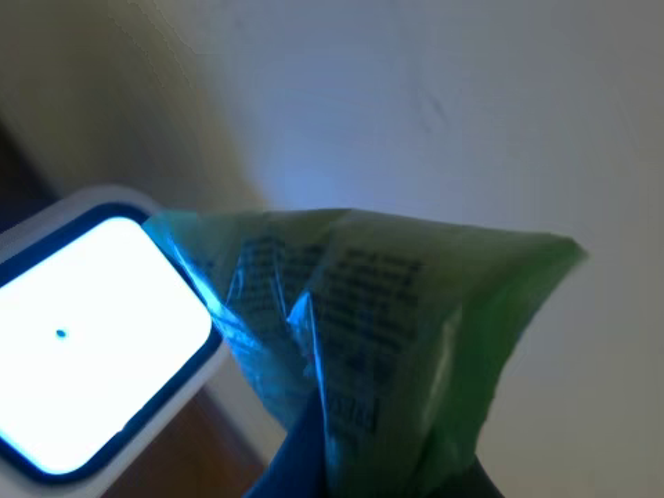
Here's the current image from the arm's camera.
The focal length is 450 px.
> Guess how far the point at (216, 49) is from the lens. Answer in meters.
0.188
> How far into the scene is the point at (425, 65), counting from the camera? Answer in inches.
6.4
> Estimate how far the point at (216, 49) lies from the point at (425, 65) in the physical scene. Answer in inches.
3.4
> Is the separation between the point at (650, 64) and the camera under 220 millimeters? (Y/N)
Y
